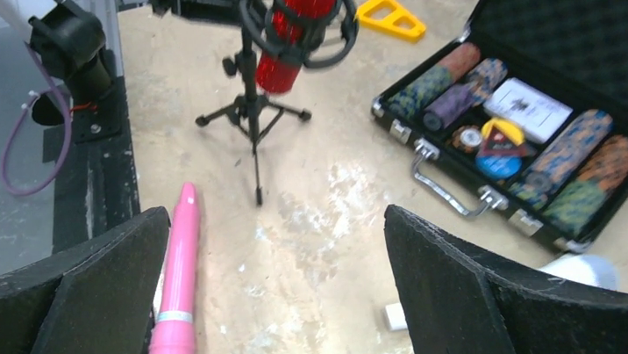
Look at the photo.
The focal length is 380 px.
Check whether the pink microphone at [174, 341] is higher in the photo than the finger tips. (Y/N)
N.
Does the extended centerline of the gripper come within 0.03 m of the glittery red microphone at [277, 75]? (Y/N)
N
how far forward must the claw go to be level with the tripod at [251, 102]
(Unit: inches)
Estimated 10.9 in.
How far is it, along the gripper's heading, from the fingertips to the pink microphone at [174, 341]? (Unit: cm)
I'd say 5.0 cm.
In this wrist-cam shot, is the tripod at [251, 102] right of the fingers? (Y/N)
N
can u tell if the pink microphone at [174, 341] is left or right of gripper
For the pink microphone at [174, 341], it's left.
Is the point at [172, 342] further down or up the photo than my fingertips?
The point at [172, 342] is further down in the photo.
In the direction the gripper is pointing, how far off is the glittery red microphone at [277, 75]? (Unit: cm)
The glittery red microphone at [277, 75] is 21.2 cm ahead.
